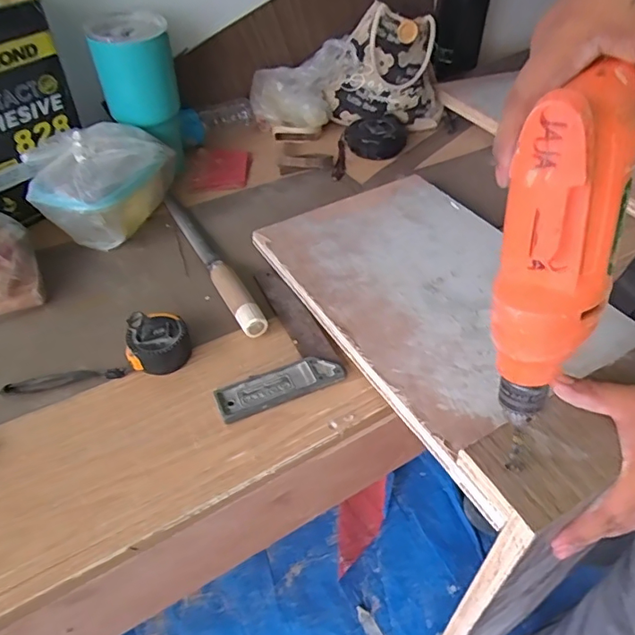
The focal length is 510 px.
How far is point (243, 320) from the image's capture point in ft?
1.707

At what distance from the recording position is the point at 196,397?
0.484m

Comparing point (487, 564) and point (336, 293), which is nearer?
point (487, 564)

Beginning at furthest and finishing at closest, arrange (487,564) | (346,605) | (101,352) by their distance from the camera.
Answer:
(346,605), (101,352), (487,564)

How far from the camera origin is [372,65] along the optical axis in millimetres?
766

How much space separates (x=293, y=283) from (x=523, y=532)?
0.332 metres

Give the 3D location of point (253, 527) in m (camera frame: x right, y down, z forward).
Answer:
(-0.061, 0.199, 0.483)

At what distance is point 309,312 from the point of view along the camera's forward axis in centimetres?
55.7

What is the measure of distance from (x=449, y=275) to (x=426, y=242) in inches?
2.35

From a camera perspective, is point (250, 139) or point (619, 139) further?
point (250, 139)

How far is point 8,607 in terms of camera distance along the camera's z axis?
1.184ft

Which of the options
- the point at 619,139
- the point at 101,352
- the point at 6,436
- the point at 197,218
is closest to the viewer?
the point at 619,139

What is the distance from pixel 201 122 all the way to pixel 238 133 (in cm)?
6.4

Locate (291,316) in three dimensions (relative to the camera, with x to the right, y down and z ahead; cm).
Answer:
(-2.9, -0.1, 55.1)

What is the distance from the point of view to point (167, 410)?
0.477 m

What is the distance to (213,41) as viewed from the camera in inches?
30.73

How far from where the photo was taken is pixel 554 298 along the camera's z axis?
276 mm

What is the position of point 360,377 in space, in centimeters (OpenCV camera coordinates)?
(4.3, 5.9, 50.0)

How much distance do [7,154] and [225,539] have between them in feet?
1.699

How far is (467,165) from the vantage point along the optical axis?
2.517ft

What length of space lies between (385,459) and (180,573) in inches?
9.22

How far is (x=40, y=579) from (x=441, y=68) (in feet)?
3.168

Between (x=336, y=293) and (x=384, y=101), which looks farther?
(x=384, y=101)
